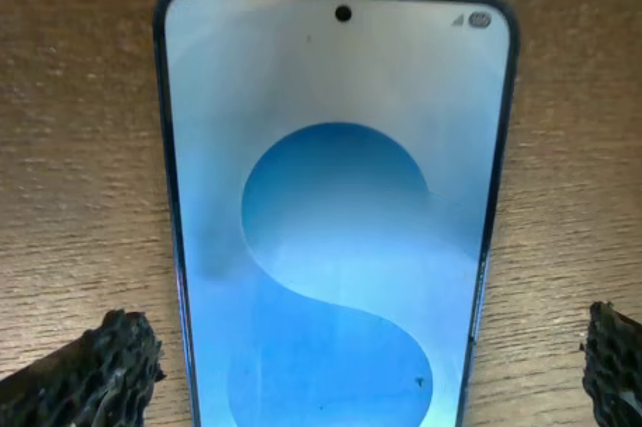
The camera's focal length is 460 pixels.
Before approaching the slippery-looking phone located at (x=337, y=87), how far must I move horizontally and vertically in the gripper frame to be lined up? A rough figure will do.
0.01 metres left; 0.04 metres up.
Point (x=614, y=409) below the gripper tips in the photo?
Yes.
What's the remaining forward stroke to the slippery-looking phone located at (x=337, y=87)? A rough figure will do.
0.03 metres.
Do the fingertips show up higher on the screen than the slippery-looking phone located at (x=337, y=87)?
No.
